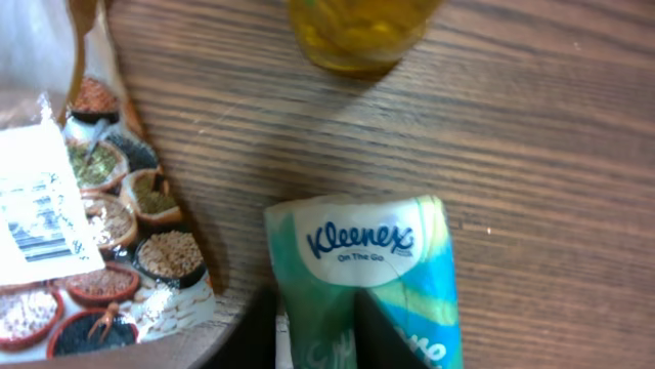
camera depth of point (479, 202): 11.7 centimeters
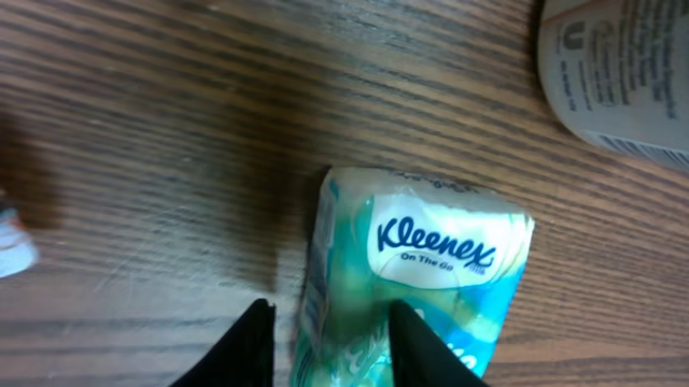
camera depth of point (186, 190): 9.4 centimeters
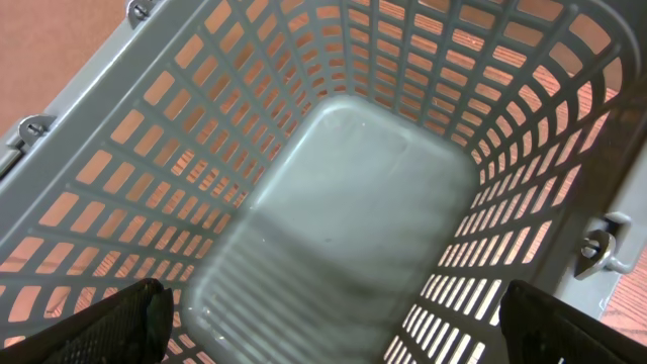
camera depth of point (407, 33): 26.1 centimeters
